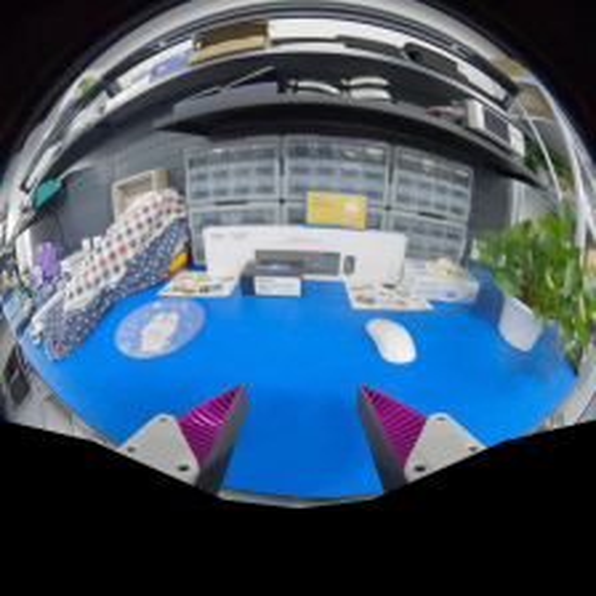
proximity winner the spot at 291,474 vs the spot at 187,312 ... the spot at 291,474
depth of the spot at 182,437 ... 79 mm
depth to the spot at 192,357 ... 352 mm
